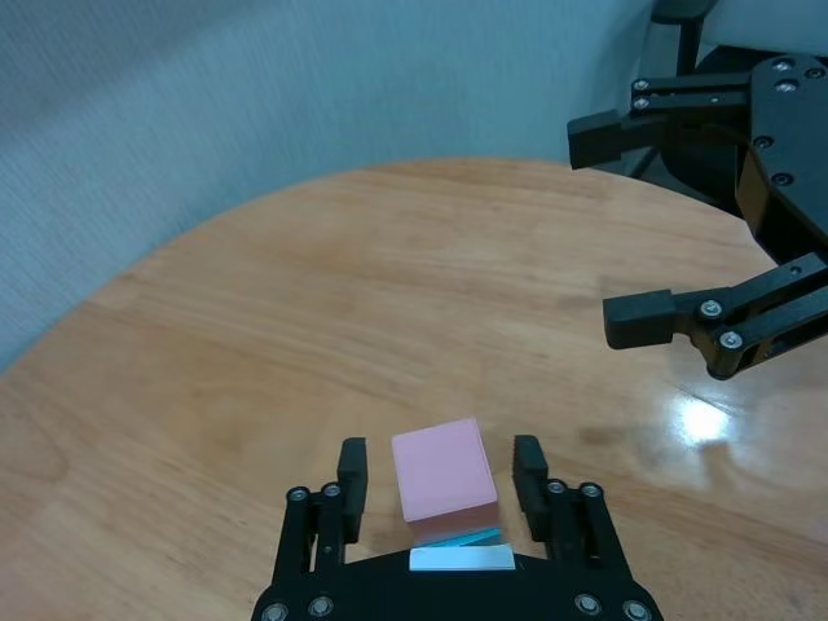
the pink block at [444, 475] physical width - 3 cm
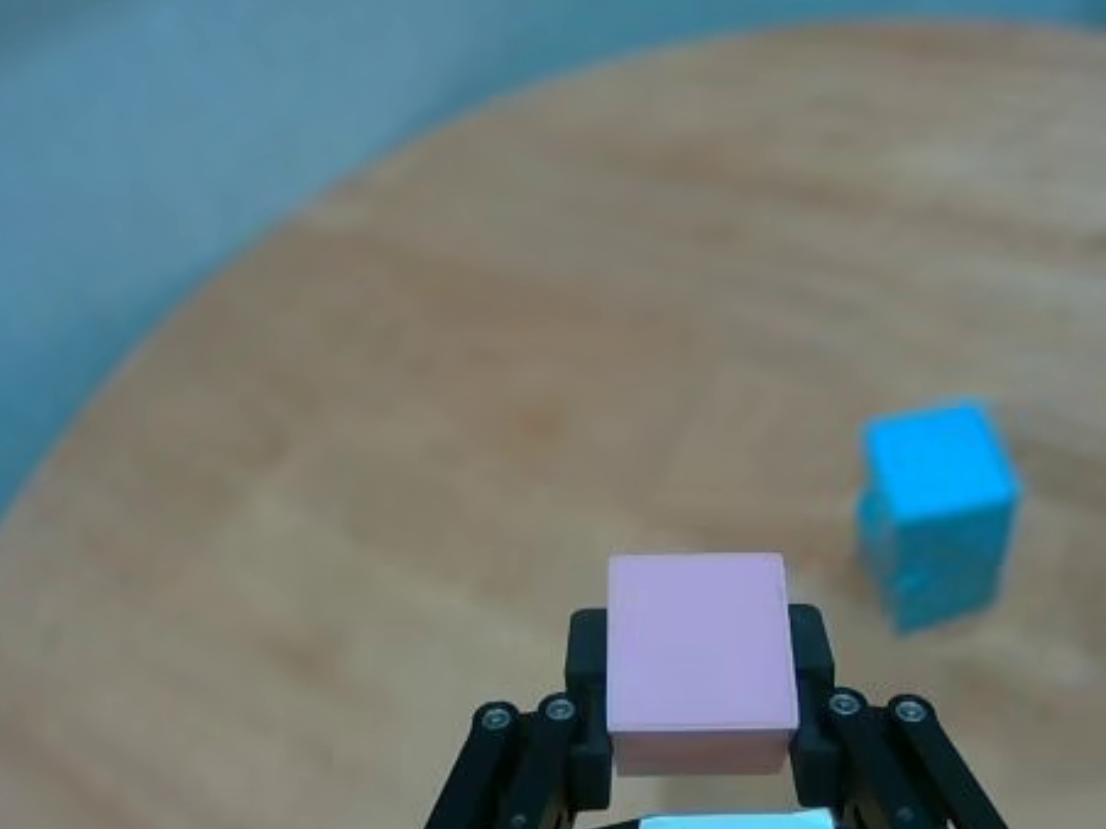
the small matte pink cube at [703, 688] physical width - 3 cm
